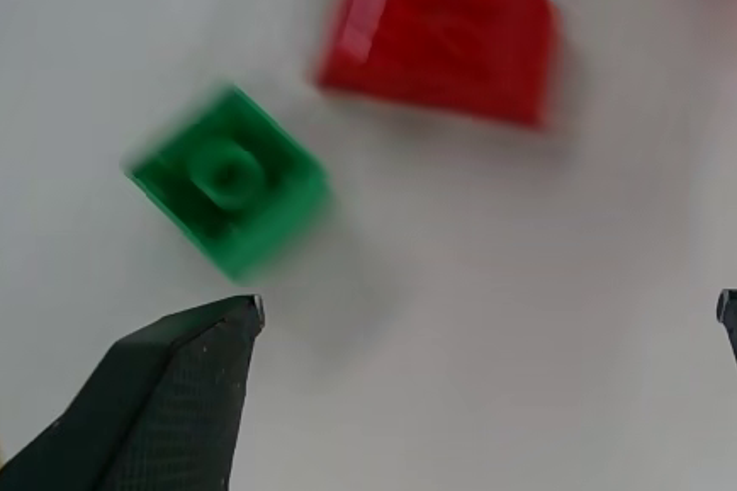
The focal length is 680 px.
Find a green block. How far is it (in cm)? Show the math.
Location: (240, 187)
Edges: (182, 129), (291, 238)
Apparent size = √((291 - 182)² + (238 - 129)²) = 154 px
Physical size ≈ 3.8 cm
Distance from the camera = focal length × physical size / apparent size = 680 × 3.8 / 154 = 16.8 cm
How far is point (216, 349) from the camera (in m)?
0.086
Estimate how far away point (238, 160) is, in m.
0.164
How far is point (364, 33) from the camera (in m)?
0.179
